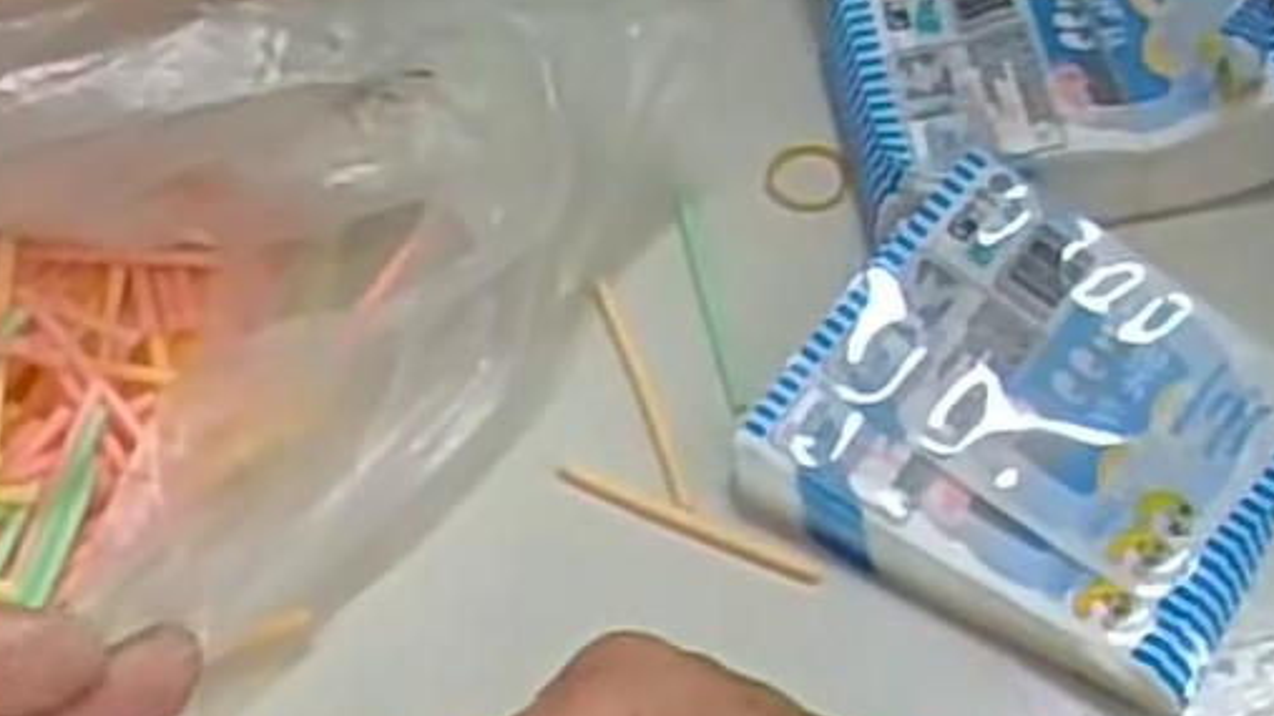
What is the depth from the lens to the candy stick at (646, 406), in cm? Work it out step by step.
Opposite edges: (601, 281), (689, 509)
True size across the view ≈ 5.7 cm
Apparent size = √((689 − 601)² + (509 − 281)²) = 244 px
Focal length ≈ 1870 px
Depth = focal length × true size ÷ apparent size = 1870 × 5.7 ÷ 244 = 43.7 cm
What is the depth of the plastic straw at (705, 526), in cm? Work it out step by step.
Opposite edges: (558, 471), (819, 577)
True size across the view ≈ 6.3 cm
Apparent size = √((819 − 558)² + (577 − 471)²) = 282 px
Depth = focal length × true size ÷ apparent size = 1870 × 6.3 ÷ 282 = 41.8 cm
